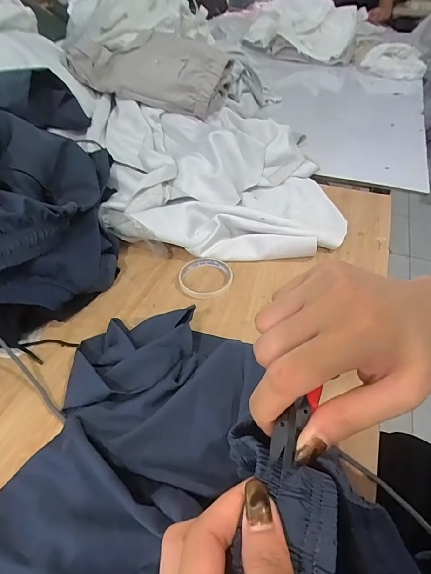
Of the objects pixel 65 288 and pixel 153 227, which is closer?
pixel 65 288

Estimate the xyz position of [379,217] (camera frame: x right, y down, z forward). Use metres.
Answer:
(0.329, -0.139, 0.709)

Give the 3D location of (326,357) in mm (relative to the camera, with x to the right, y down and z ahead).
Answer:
(50, 32, 160)

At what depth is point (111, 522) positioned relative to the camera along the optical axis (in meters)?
0.332

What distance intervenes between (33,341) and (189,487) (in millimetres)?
317

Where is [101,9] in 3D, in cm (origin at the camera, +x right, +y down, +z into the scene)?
(-29.1, -71.1, 90.6)

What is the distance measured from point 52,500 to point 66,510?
18 mm

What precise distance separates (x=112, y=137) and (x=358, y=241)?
543 mm

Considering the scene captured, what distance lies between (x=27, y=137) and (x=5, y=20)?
0.379 metres

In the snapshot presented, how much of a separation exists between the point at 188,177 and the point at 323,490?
2.163 ft

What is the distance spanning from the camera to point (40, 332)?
1.700ft

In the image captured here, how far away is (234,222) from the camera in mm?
641

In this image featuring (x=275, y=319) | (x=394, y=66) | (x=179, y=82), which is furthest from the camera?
(x=394, y=66)

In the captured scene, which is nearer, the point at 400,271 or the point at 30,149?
the point at 30,149

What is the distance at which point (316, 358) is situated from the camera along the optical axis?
6.33 inches

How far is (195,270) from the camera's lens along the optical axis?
0.606 m

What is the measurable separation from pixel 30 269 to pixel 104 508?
0.995ft

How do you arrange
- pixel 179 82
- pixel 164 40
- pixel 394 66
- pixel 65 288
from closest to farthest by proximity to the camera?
pixel 65 288 → pixel 179 82 → pixel 164 40 → pixel 394 66

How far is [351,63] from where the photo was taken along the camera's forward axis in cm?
150.1

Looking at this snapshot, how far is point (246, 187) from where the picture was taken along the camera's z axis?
777 millimetres

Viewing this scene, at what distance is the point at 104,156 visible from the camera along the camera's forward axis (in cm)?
63.8

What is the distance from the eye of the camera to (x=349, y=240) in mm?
662

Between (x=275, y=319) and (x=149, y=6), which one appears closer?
(x=275, y=319)
